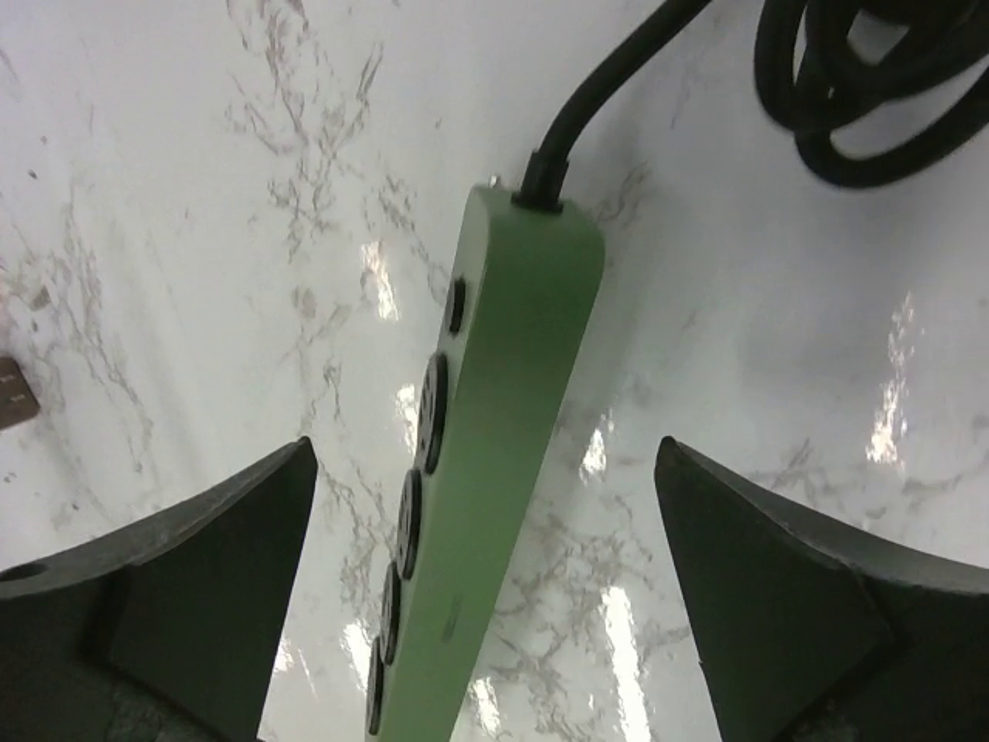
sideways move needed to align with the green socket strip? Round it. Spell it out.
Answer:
right by one centimetre
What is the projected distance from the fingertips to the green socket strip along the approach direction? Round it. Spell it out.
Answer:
three centimetres
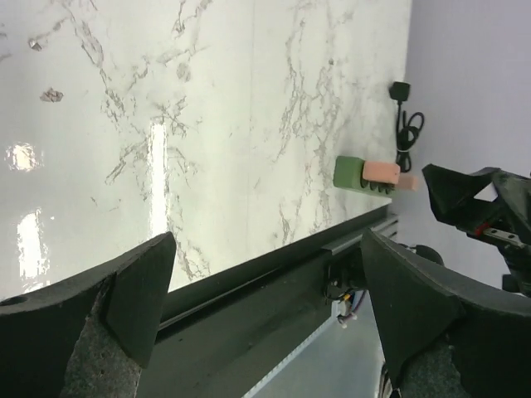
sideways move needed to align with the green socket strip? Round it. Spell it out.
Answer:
right by eleven centimetres
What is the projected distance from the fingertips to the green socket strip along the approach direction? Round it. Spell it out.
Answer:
twenty-five centimetres
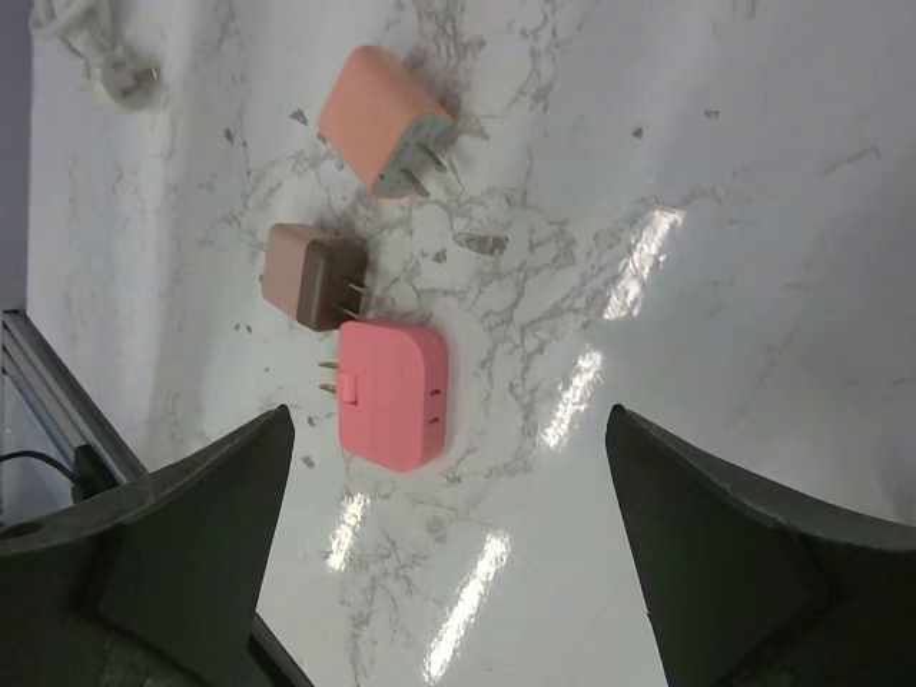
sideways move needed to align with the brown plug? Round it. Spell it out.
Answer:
left by six centimetres
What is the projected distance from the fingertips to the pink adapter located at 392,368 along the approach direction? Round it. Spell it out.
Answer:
seven centimetres
